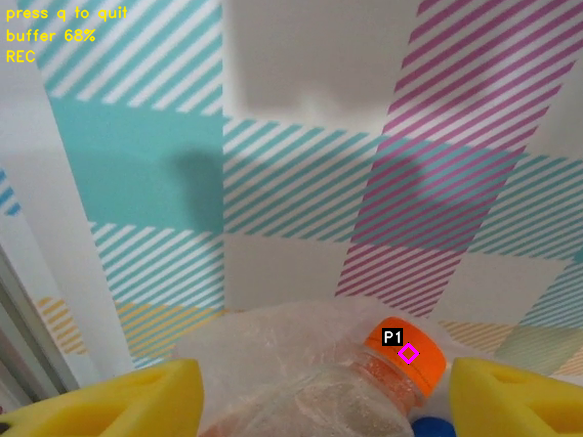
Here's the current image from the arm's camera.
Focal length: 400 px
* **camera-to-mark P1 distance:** 14.4 cm.
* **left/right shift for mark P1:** Right by 3.0 cm.
